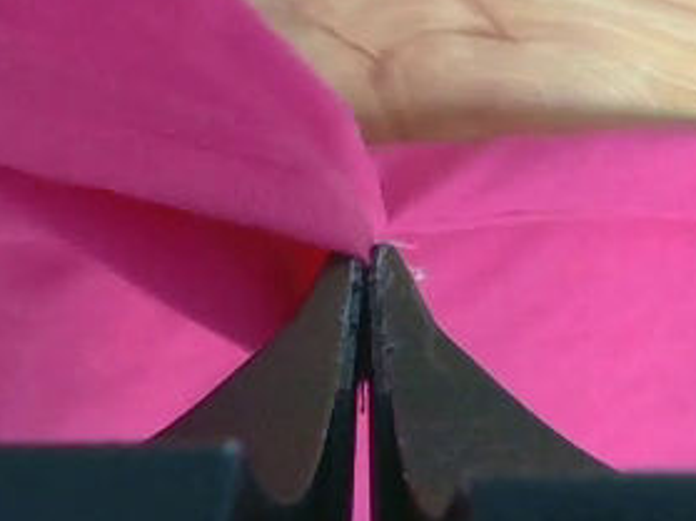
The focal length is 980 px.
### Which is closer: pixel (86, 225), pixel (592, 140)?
Pixel (86, 225).

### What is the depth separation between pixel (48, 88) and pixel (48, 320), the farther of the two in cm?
2.9 cm.

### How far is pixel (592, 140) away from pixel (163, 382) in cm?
14.9 cm.

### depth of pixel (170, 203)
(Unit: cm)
19.9 cm.

